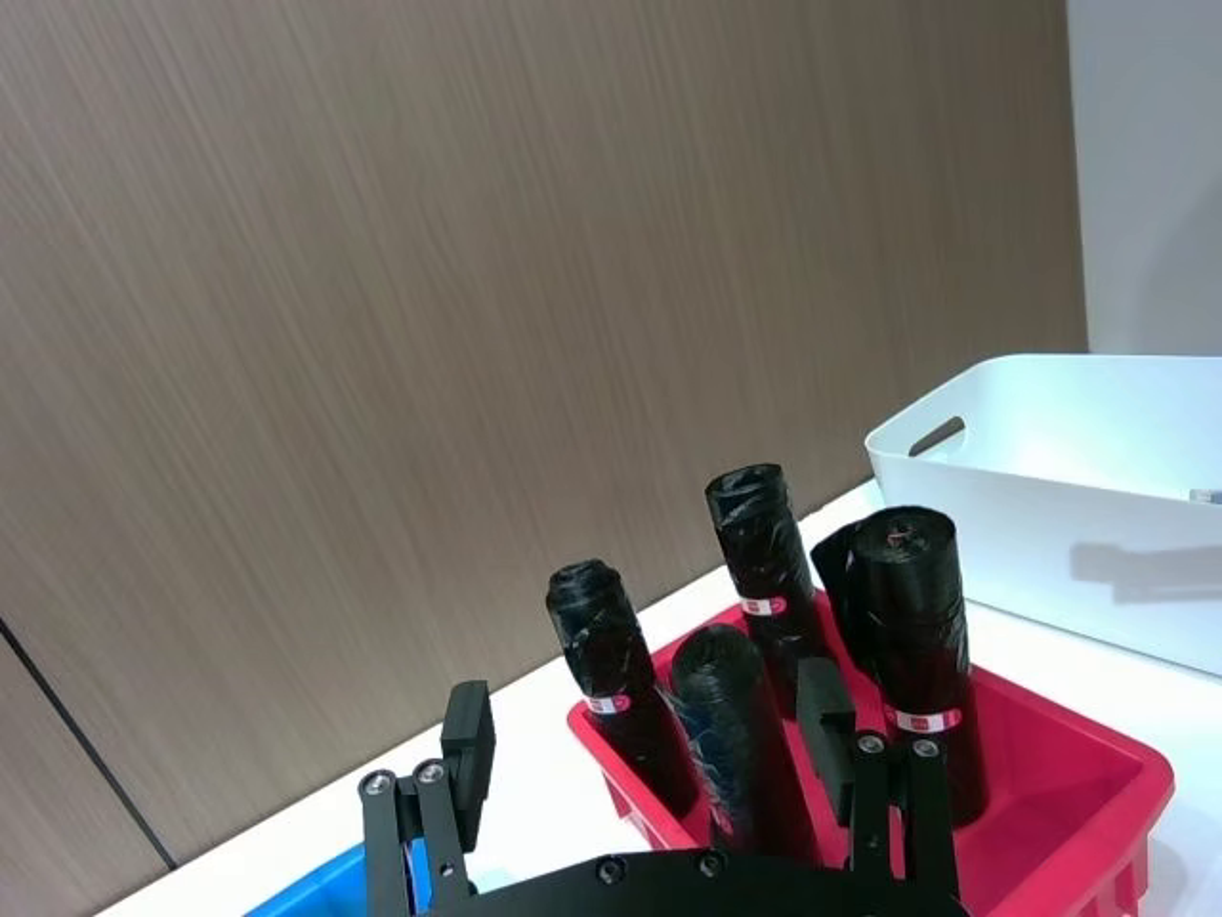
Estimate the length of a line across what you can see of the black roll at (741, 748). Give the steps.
Actual span: about 3.7 cm
Endpoints: (695, 762), (784, 737)
Apparent span = sqrt((784 - 695)^2 + (762 - 737)^2) = 92 px
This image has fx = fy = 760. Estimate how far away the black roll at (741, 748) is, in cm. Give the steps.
Depth = focal length * actual span / apparent span = 760 * 3.7 / 92 = 30.6 cm
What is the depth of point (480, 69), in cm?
51.5
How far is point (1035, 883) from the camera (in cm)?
27.1
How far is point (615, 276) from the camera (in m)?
0.59
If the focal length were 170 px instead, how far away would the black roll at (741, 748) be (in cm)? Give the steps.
Depth = focal length * actual span / apparent span = 170 * 3.7 / 92 = 6.8 cm
